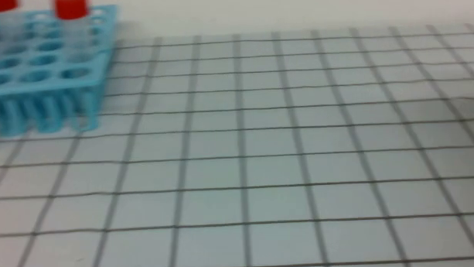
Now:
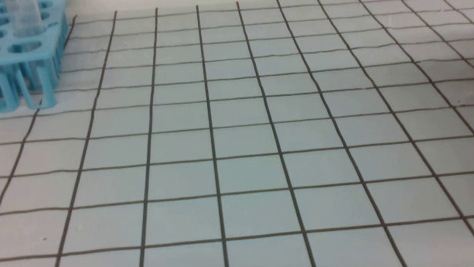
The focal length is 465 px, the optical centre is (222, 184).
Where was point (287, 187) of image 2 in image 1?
[311, 219]
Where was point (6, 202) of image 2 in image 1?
[45, 222]
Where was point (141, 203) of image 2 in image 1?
[171, 228]
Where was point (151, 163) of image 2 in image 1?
[182, 189]
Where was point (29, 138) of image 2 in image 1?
[70, 159]
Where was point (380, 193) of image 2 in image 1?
[404, 231]
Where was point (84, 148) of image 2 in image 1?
[121, 172]
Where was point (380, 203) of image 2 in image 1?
[403, 240]
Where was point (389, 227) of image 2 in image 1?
[410, 264]
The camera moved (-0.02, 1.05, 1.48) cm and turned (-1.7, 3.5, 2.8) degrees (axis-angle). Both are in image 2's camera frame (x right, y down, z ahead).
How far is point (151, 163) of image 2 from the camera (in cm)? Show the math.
Same point in image 1: (182, 189)
Lens distortion: small
With the camera's turn undone = (182, 189) rotated by (1.7, -3.5, -2.8) degrees = (153, 178)
Disparity in y = 178 - 163 = 15 px
Pixels from centre = 178 - 184 = -6 px
Depth = (focal length * move down - pixels from centre * move ahead) / disparity = (465 * 1.05 - (-6) * 1.48) / 15 = (488.25 - (-8.88)) / 15 = 497.13 / 15 = 33.1 cm
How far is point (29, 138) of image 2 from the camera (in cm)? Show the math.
Same point in image 1: (70, 159)
Lens distortion: small
With the camera's turn undone = (70, 159) rotated by (1.7, -3.5, -2.8) degrees = (36, 153)
Disparity in y = 153 - 138 = 15 px
Pixels from centre = 153 - 184 = -31 px
Depth = (focal length * move down - pixels from centre * move ahead) / disparity = (465 * 1.05 - (-31) * 1.48) / 15 = (488.25 - (-45.88)) / 15 = 534.13 / 15 = 35.6 cm
